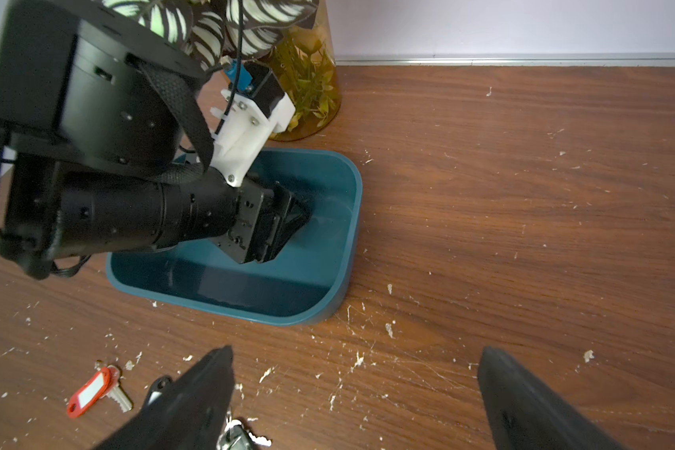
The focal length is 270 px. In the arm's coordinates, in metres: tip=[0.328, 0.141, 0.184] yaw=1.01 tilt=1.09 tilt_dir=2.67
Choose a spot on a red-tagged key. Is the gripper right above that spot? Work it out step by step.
Red-tagged key: at (104, 381)
Spot straight below the gripper: (378, 396)
Error right in the picture ≈ -0.273 m
Error up in the picture ≈ 0.010 m
Picture right, in the arm's axes = (cos(yaw), sin(yaw)) = (cos(1.01), sin(1.01)) = (0.532, 0.847)
Picture up, in the arm's axes = (-sin(yaw), cos(yaw)) = (-0.847, 0.532)
Move = error right · picture right + error up · picture up = -0.273 · (0.532, 0.847) + 0.010 · (-0.847, 0.532) = (-0.154, -0.226) m
Target = tip + move = (0.328, 0.141) + (-0.154, -0.226) = (0.174, -0.085) m
Length of the move = √((-0.154)² + (-0.226)²) = 0.273 m
Lined up (within 0.02 m)? 0.273 ≥ 0.02, so no
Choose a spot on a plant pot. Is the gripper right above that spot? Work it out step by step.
Plant pot: at (302, 61)
Spot straight below the gripper: (378, 396)
Error right in the picture ≈ -0.063 m
Error up in the picture ≈ 0.321 m
Picture right, in the arm's axes = (cos(yaw), sin(yaw)) = (cos(1.01), sin(1.01)) = (0.532, 0.847)
Picture up, in the arm's axes = (-sin(yaw), cos(yaw)) = (-0.847, 0.532)
Move = error right · picture right + error up · picture up = -0.063 · (0.532, 0.847) + 0.321 · (-0.847, 0.532) = (-0.305, 0.117) m
Target = tip + move = (0.328, 0.141) + (-0.305, 0.117) = (0.023, 0.258) m
Length of the move = √((-0.305)² + 0.117²) = 0.327 m
Lined up (within 0.02 m)? 0.327 ≥ 0.02, so no
